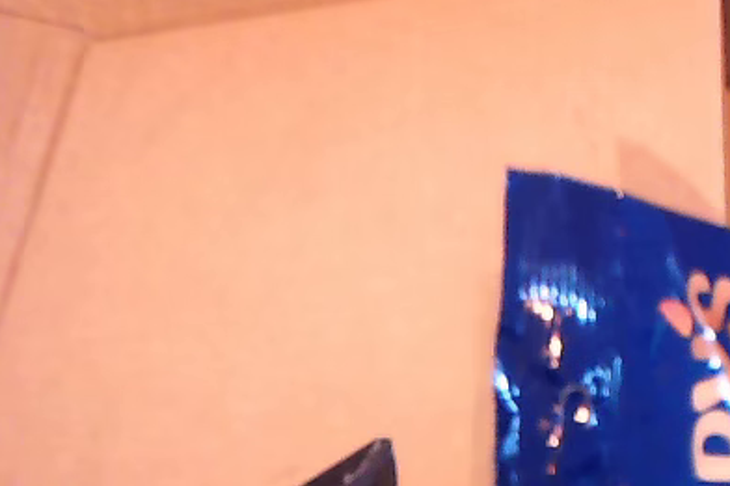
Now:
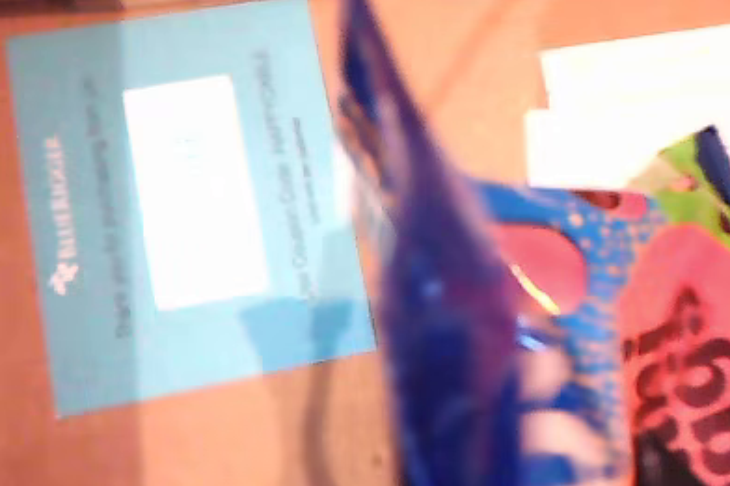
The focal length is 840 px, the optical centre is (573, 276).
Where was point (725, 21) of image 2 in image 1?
out of view
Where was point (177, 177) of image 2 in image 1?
out of view
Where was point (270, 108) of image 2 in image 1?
out of view
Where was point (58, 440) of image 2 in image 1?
out of view
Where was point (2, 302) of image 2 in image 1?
out of view
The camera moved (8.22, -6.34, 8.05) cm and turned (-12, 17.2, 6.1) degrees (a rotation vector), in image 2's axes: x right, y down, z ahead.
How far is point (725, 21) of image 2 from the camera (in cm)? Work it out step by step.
Match in image 1: out of view, so can't triangulate
Depth by eye: about 19.5 cm
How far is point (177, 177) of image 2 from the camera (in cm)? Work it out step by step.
Match in image 1: out of view, so can't triangulate
Depth by eye: about 17.4 cm
